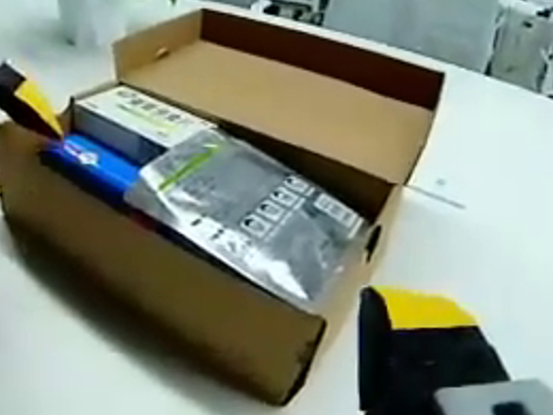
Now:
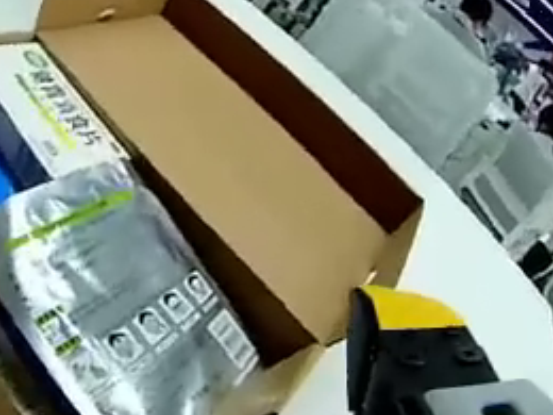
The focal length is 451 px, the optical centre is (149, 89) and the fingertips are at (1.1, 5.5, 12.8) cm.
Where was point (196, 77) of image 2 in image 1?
[247, 68]
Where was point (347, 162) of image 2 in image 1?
[380, 76]
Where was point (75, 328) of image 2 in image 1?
[218, 224]
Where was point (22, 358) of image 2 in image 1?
[189, 248]
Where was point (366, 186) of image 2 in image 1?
[401, 85]
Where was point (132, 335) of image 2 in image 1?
[259, 218]
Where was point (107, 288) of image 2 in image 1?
[231, 197]
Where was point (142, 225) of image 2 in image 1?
[241, 159]
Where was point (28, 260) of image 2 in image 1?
[171, 195]
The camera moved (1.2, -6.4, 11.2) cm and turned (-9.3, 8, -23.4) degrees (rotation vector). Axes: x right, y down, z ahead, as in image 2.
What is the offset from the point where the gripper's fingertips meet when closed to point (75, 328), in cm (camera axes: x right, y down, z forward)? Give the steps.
Same point in image 1: (218, 224)
Lens distortion: too large to triangulate
Estimated depth ≈ 18.3 cm
Right of the camera ≈ -3.4 cm
Down from the camera ≈ 10.9 cm
Offset = (right, down, depth) − fingertips = (-3.4, 10.9, 18.3) − (1.1, 5.5, 12.8) = (-4.5, 5.4, 5.5) cm
Is that point where the fingertips would close? no
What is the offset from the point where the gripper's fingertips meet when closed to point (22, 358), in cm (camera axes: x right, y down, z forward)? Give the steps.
Same point in image 1: (189, 248)
Lens distortion: too large to triangulate
Estimated depth ≈ 18.9 cm
Right of the camera ≈ -6.3 cm
Down from the camera ≈ 13.4 cm
Offset = (right, down, depth) − fingertips = (-6.3, 13.4, 18.9) − (1.1, 5.5, 12.8) = (-7.4, 7.9, 6.1) cm
Is that point where the fingertips would close? no
